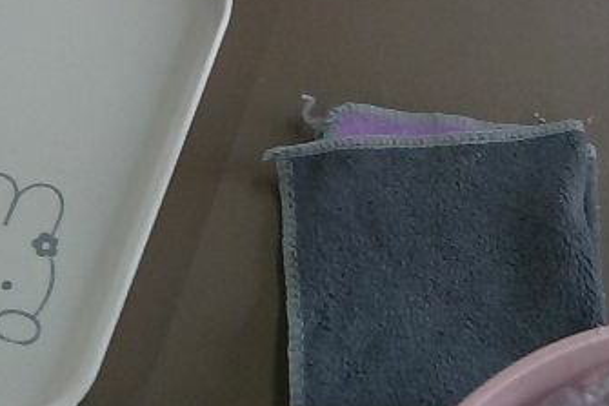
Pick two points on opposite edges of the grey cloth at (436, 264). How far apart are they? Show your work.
Real span ≈ 12.6 cm
Edge pixels: (287, 272), (599, 256)
Apparent span = sqrt((599 - 287)^2 + (272 - 256)^2) = 312 px
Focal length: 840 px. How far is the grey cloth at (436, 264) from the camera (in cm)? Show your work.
Distance from the camera = focal length * real span / apparent span = 840 * 12.6 / 312 = 33.9 cm
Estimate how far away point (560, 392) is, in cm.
26.2
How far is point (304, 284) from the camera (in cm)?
32.2
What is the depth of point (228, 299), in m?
0.33
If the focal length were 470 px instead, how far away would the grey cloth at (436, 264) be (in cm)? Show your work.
Distance from the camera = focal length * real span / apparent span = 470 * 12.6 / 312 = 19.0 cm
